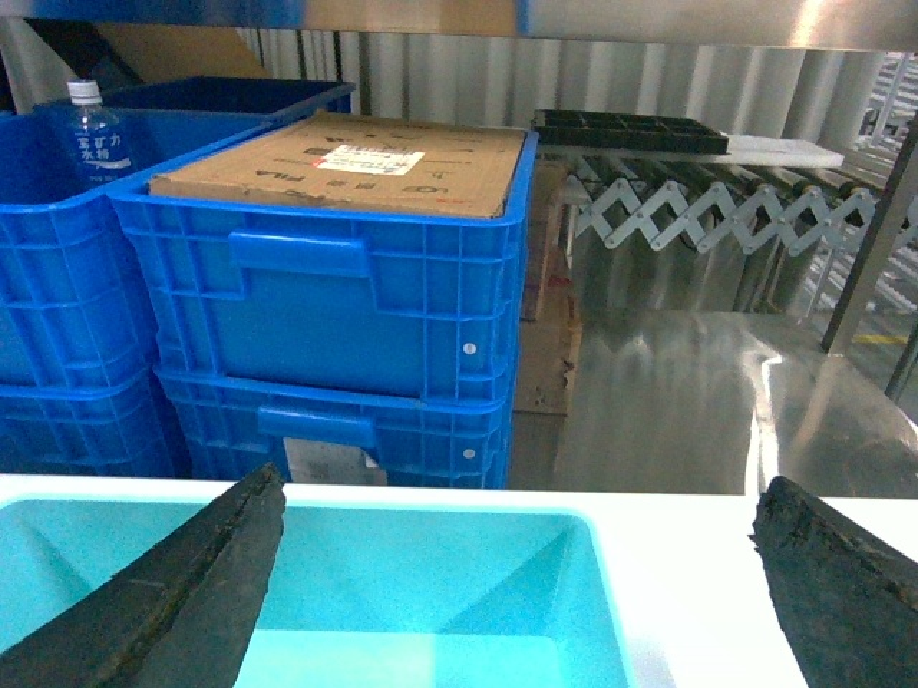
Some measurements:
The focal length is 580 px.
Prompt: Alignment to the teal bin located at (432, 572), two components please: lateral and vertical. A rough figure will do. Tell me briefly.
Response: Jog 3 centimeters to the left and 20 centimeters down.

Prompt: How far in front of the end effector tip, along its axis, is the teal bin located at (432, 572)? A rough figure will do. Tell me briefly.
Response: Estimated 14 centimeters.

